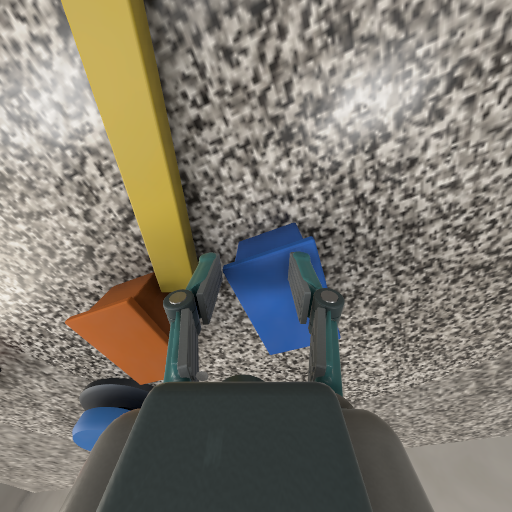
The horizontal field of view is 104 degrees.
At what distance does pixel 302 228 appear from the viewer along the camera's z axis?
194mm

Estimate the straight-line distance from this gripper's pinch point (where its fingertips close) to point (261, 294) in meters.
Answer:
0.031

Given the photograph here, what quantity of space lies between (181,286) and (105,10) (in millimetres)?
191

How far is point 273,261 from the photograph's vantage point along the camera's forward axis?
5.73 inches

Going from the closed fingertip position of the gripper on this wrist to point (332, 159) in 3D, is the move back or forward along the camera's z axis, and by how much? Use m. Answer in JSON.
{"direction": "forward", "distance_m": 0.028}

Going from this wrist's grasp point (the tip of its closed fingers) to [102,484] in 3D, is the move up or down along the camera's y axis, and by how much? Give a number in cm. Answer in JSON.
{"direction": "down", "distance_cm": 2.9}

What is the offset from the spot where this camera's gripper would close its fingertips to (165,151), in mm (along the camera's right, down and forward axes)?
(-65, -90, 9)

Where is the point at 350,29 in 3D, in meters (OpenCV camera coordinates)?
(0.060, -0.145, 0.127)

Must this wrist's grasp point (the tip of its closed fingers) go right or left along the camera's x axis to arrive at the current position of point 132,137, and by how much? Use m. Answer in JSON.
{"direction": "left", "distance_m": 0.085}

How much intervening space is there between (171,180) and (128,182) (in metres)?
0.033

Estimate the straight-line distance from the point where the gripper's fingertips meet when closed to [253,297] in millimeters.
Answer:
34

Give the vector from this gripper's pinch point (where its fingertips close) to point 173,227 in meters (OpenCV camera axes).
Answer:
(-0.071, -0.039, 0.036)

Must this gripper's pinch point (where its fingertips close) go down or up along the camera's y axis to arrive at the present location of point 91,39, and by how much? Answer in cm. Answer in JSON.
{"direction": "up", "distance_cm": 13.9}

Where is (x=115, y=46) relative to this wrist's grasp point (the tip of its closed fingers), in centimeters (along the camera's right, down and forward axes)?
(-8.1, -13.7, -2.0)

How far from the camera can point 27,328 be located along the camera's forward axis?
27.0 cm

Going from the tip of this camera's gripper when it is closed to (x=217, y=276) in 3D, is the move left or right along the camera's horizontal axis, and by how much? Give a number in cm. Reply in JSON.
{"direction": "left", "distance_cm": 2.5}

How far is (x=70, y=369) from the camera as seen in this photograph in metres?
0.317

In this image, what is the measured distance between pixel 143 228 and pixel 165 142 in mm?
72

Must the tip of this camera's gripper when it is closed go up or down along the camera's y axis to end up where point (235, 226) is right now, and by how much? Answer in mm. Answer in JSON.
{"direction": "up", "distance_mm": 43}

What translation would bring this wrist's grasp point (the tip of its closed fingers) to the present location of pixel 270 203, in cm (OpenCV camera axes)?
(1.4, -6.3, 4.7)
